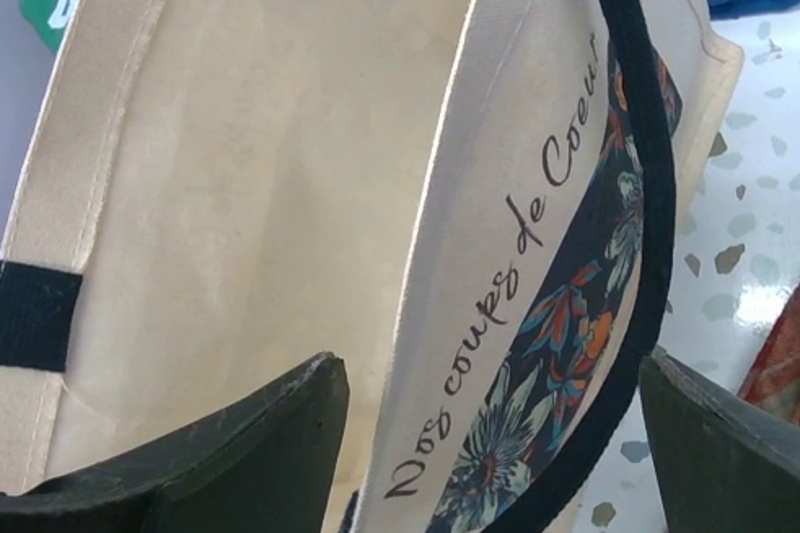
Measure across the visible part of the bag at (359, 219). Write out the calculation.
Actual span ≈ 24.2 cm
Edges: (43, 113), (659, 320)
Span in the image = √((659 - 43)² + (320 - 113)²) = 650 px
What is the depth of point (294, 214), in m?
0.315
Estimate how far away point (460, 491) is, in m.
0.256
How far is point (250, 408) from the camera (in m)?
0.105
